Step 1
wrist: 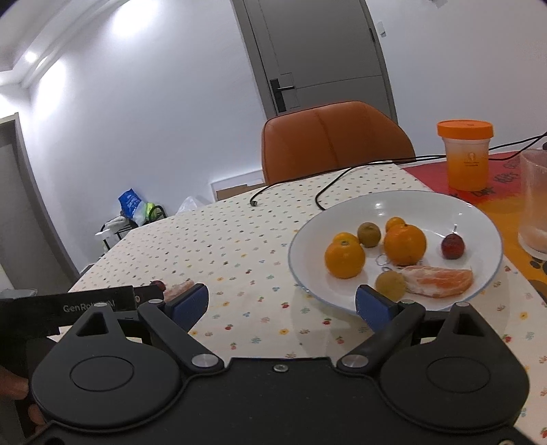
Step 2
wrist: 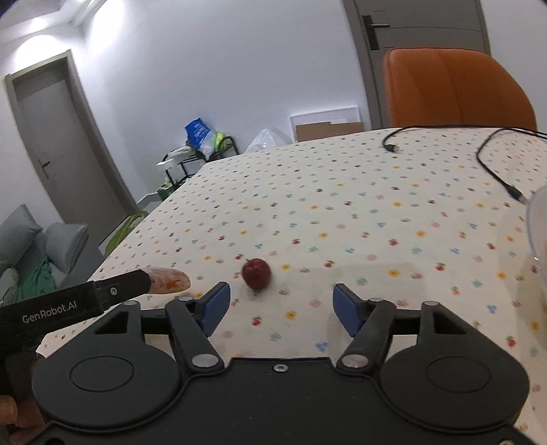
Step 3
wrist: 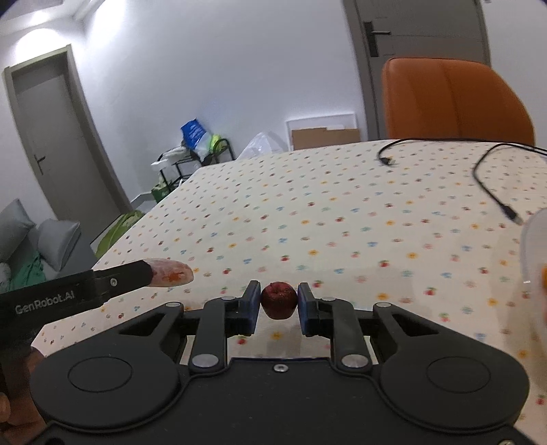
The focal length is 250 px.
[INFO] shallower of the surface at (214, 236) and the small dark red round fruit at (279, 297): small dark red round fruit at (279, 297)
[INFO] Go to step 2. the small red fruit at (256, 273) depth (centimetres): 19.2
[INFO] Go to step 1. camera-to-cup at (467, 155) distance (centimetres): 30.2
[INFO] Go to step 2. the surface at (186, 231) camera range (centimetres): 31.2
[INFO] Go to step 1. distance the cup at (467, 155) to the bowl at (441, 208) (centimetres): 14.2
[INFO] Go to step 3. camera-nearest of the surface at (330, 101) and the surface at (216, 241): surface at (216, 241)
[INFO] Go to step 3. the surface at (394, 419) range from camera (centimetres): 3.6
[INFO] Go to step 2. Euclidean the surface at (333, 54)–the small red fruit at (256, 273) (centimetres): 153.1
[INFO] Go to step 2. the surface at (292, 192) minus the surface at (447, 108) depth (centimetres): -13.4
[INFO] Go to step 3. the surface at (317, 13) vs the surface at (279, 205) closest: surface at (279, 205)
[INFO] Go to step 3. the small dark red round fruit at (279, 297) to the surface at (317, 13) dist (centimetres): 162.5
